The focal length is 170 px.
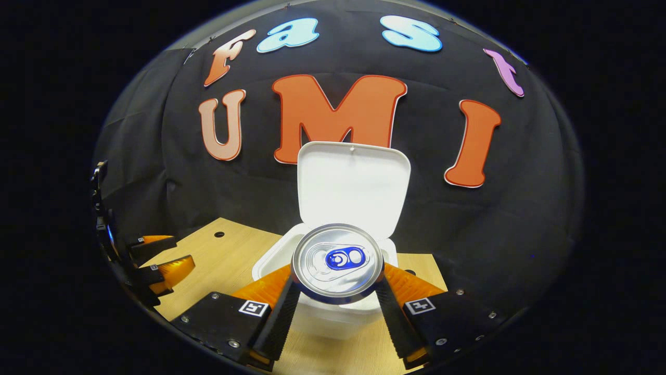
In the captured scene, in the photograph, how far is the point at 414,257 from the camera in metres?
0.550

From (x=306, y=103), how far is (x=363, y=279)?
0.419 meters

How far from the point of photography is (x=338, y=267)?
9.8 cm

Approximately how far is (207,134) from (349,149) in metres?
0.593

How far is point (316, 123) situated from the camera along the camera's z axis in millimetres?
380

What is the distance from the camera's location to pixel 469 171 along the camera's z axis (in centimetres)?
35.2

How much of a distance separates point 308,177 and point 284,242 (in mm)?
136

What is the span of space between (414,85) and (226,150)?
0.619m

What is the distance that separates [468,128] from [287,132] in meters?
0.484

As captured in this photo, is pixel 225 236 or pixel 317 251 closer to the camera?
pixel 317 251

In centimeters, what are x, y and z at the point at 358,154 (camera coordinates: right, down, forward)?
(3.6, -6.3, 24.0)

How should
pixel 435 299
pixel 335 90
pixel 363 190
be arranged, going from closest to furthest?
pixel 435 299, pixel 363 190, pixel 335 90

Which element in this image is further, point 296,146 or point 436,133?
point 296,146

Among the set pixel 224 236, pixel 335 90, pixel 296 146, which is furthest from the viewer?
pixel 224 236

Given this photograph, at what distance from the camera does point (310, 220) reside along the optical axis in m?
0.304

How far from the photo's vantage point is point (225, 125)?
43.7 cm

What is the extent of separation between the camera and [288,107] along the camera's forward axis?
0.372 meters

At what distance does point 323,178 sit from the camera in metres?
0.269

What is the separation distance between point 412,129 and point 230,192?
69.0 cm

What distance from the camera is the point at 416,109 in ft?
1.035

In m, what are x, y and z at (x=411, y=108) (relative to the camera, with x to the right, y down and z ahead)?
(0.182, -0.222, 0.318)

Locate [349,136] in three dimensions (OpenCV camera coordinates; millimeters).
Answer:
(38, -150, 379)

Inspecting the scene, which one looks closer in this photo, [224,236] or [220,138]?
[220,138]
